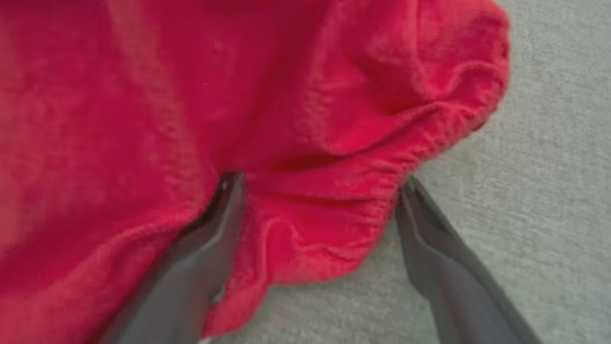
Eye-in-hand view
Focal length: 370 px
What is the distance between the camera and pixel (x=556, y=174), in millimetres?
116 mm

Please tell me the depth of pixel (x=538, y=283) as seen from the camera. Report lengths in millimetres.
98 mm

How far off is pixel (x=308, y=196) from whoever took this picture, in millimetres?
95 mm

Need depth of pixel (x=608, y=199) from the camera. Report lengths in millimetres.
113 mm

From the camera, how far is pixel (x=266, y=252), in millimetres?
90 mm

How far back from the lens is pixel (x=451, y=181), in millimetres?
112 mm

